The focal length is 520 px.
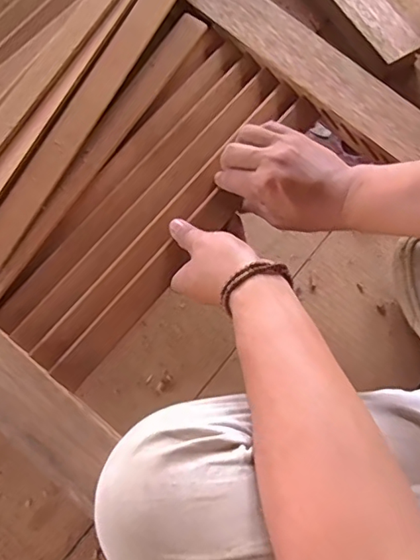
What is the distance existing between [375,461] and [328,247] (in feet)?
1.196

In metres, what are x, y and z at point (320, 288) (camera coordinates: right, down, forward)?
(0.134, 0.011, 0.630)

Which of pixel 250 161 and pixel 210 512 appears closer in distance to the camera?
pixel 210 512

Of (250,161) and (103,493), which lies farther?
(250,161)

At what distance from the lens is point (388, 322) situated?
61.0cm

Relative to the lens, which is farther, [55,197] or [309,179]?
[55,197]

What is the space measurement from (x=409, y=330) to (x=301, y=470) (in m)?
0.347

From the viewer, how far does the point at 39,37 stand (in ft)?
1.755

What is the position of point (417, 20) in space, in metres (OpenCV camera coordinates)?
(0.295, -0.371, 0.732)

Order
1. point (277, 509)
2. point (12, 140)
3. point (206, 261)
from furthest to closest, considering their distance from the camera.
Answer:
1. point (12, 140)
2. point (206, 261)
3. point (277, 509)

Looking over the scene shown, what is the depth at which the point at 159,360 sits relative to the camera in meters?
0.619

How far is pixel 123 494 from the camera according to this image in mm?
333

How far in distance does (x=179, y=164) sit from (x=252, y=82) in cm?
11.6

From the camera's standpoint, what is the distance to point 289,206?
17.87 inches

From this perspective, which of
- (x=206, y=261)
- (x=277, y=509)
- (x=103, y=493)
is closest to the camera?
(x=277, y=509)

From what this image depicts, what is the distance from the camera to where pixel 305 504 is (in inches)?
11.76

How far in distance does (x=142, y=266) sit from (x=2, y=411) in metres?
0.181

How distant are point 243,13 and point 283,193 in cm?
23.5

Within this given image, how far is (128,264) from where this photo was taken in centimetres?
51.1

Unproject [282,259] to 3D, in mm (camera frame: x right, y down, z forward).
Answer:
(91, -25, 645)

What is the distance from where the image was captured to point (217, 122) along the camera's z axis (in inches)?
21.24

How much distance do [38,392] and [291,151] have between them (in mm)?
311

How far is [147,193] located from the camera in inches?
20.94
